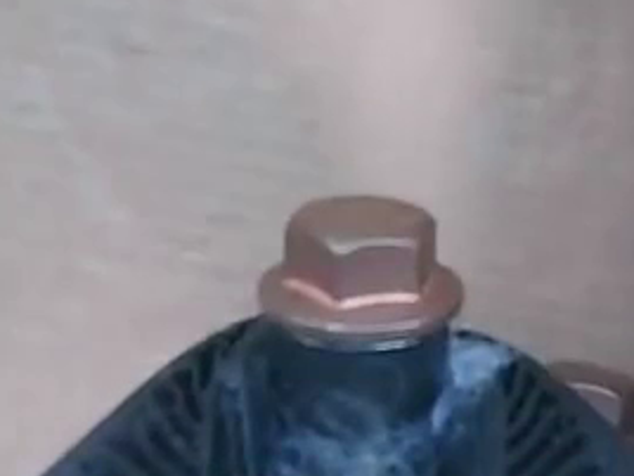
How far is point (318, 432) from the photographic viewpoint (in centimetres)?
11.3

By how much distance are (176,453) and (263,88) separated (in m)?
0.082

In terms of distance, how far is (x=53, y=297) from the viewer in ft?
0.594

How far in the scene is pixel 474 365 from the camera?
0.380ft

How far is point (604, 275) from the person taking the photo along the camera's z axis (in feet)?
0.541

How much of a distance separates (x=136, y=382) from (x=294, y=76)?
2.15 inches

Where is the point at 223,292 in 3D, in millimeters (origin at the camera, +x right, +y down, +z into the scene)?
(-15, 9, 176)

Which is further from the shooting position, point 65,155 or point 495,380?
point 65,155

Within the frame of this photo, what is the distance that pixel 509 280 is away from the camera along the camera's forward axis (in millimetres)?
166

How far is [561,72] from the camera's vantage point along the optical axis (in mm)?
163

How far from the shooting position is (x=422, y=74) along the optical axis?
0.166m

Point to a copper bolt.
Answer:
[360,271]

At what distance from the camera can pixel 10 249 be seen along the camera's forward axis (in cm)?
18.2

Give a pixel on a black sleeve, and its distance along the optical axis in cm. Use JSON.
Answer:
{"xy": [348, 472], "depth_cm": 11.3}

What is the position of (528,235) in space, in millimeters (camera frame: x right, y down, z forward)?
(33, 0, 166)

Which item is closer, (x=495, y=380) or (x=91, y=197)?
(x=495, y=380)

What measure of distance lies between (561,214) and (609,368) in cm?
2.5
